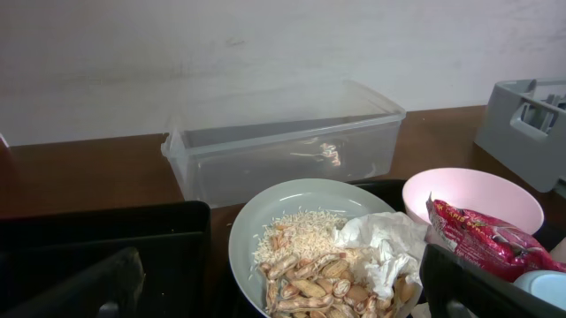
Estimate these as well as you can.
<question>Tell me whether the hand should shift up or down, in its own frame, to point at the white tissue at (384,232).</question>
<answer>down</answer>
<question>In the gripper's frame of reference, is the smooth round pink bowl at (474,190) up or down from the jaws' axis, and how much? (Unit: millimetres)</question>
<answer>down by 100 millimetres</answer>
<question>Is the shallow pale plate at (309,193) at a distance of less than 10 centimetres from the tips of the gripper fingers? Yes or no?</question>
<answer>no</answer>
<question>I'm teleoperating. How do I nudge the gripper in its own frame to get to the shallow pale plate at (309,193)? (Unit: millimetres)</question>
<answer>right by 32 millimetres; down by 120 millimetres; forward by 227 millimetres</answer>
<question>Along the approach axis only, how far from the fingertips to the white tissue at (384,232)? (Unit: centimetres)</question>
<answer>14.3 centimetres</answer>
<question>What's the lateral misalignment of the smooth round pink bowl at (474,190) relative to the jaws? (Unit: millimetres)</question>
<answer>right by 215 millimetres</answer>
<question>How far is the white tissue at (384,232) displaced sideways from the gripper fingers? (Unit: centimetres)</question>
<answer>right by 9.5 centimetres</answer>
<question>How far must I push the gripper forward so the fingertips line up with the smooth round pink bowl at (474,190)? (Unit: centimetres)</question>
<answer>20.3 centimetres</answer>
